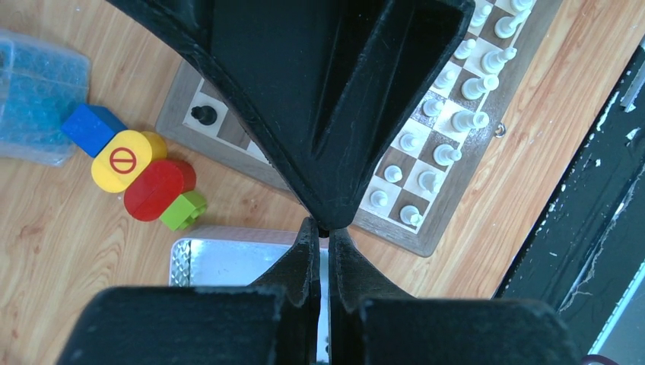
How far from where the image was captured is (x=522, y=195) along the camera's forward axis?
339 mm

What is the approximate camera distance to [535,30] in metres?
0.30

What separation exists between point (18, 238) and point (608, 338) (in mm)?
632

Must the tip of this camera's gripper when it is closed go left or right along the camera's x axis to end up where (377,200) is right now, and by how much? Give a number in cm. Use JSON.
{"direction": "right", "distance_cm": 4.7}

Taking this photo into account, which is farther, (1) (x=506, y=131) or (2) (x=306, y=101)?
(1) (x=506, y=131)

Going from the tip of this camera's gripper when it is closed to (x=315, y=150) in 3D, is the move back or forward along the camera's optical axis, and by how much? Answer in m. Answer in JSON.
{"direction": "back", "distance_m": 0.053}

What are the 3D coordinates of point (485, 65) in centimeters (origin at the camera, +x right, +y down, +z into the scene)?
(14.1, -10.8, 29.4)

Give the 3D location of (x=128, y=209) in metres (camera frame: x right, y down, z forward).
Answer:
(-0.184, 0.022, 0.300)

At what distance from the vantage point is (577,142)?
1.094 feet

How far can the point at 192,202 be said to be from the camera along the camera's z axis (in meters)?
0.30

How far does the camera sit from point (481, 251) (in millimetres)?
345

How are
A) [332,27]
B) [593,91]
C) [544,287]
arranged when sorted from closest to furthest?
[332,27] < [593,91] < [544,287]

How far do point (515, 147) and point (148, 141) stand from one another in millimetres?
354

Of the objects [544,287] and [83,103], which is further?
[544,287]

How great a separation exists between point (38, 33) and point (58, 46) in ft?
0.13

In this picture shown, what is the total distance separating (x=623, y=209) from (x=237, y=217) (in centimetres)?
40.0

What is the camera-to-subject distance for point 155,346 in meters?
0.03

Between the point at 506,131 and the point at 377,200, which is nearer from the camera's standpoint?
the point at 377,200

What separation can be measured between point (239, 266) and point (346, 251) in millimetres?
263

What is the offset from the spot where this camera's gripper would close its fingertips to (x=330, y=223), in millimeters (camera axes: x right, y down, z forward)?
(2, -5, -35)

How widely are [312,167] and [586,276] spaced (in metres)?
0.39

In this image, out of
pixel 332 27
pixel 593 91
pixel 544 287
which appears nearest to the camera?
pixel 332 27

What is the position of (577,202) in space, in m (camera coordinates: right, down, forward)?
(0.261, 0.018, 0.341)

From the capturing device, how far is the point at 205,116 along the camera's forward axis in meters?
0.29

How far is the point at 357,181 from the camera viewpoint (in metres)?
0.11

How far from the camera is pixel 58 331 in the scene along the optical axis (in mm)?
345

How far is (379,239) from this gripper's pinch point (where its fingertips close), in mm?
203
